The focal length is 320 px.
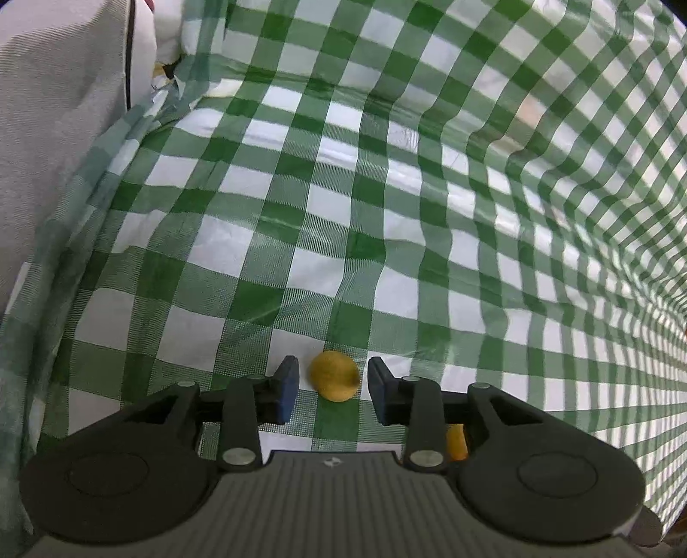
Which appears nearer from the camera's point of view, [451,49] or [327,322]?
[327,322]

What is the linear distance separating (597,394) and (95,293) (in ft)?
1.525

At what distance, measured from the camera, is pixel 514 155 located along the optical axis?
1.017 ft

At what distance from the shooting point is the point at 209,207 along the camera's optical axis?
7.24 inches

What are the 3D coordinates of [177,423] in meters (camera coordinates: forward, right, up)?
(0.067, -0.039, -0.034)

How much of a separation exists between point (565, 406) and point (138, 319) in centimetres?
35.3

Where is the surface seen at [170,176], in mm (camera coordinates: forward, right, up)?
(193, -116, 77)

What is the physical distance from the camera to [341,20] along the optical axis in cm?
20.8

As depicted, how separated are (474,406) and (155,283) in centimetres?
16.4

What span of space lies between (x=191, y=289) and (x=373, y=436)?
136 millimetres

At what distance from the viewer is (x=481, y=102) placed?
0.865 ft

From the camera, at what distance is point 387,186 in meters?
0.252

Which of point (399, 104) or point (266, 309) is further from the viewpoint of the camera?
point (399, 104)

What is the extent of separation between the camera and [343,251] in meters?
0.211

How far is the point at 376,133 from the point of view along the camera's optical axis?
0.278 m

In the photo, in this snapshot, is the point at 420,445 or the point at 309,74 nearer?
the point at 420,445

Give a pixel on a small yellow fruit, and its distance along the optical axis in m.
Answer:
(335, 374), 0.167 m

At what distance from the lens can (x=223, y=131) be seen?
0.731ft
